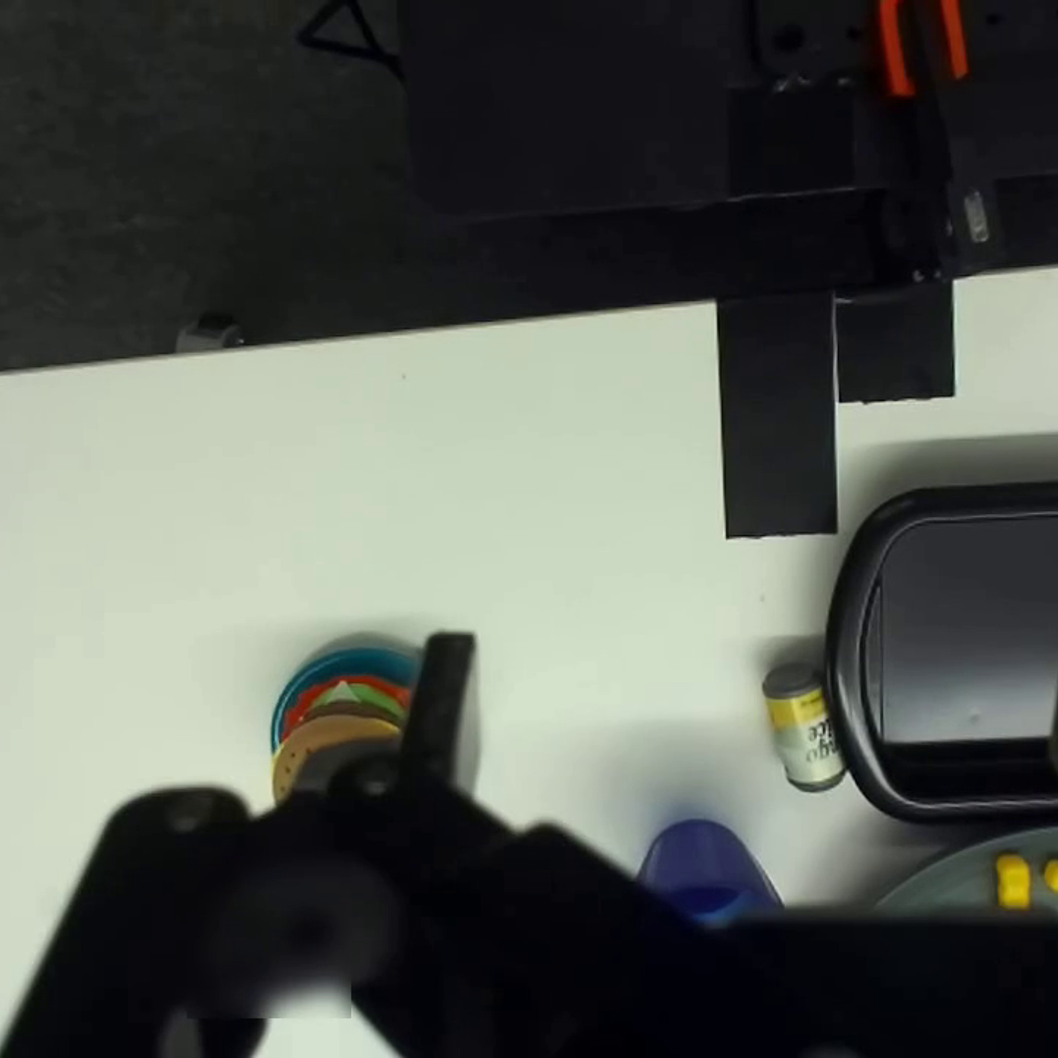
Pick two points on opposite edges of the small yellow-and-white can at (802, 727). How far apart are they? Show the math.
True span ~ 6.0 cm
Edges: (786, 662), (818, 791)
Apparent span = sqrt((818 - 786)**2 + (791 - 662)**2) = 133 px
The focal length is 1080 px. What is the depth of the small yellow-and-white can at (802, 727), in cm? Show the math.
Depth = focal length * true span / apparent span = 1080 * 6.0 / 133 = 48.7 cm
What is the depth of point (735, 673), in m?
0.51
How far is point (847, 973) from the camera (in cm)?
8.7
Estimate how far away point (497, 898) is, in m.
0.09
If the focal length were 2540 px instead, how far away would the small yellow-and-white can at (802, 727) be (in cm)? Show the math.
Depth = focal length * true span / apparent span = 2540 * 6.0 / 133 = 114.6 cm
